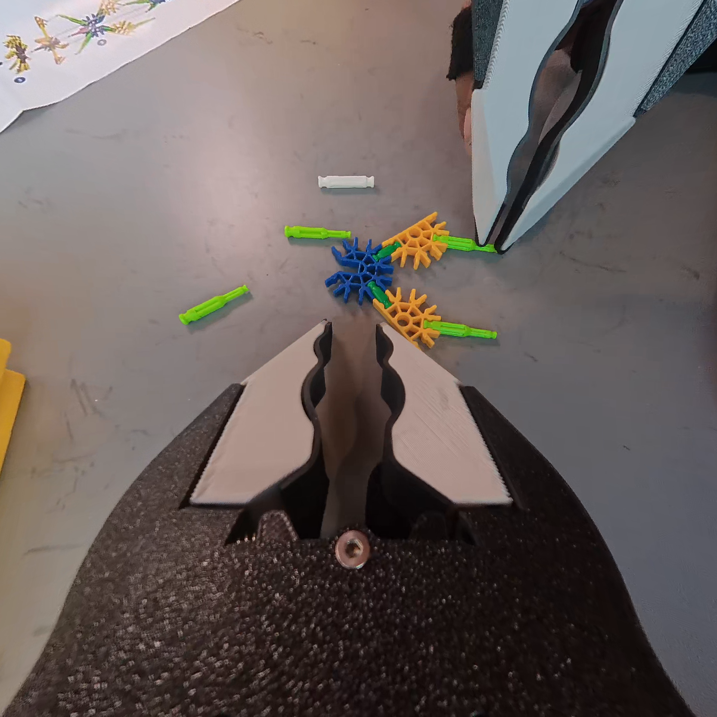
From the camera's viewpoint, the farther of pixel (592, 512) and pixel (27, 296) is pixel (27, 296).
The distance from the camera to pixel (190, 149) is 193 mm.
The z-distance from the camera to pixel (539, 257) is 168 mm.
